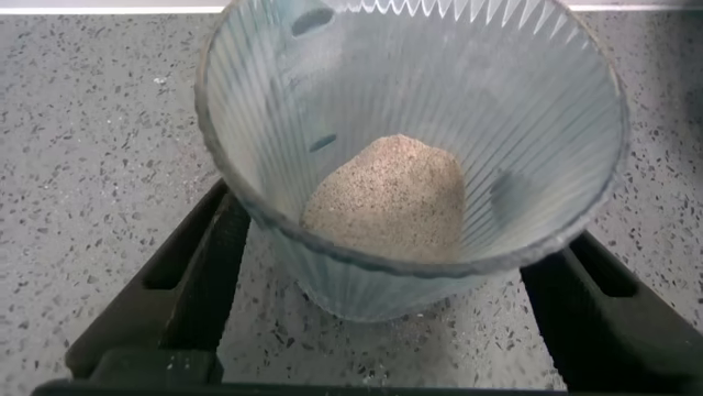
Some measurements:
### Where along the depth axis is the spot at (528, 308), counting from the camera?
15.7 cm

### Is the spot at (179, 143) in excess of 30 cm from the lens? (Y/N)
N

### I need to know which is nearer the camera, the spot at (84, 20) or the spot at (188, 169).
The spot at (188, 169)

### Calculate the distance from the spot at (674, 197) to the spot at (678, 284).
4.9 cm

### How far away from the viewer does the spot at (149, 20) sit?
22.9 cm

